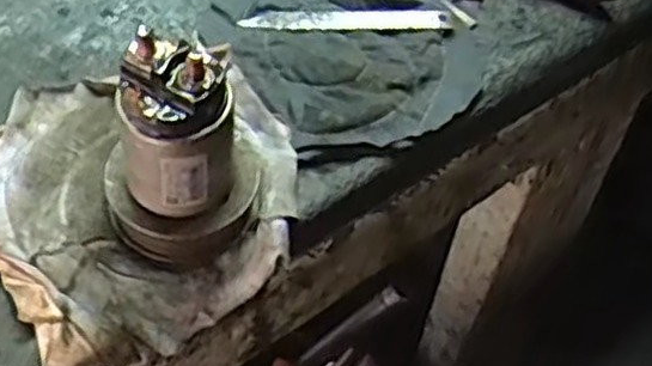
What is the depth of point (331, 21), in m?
0.500
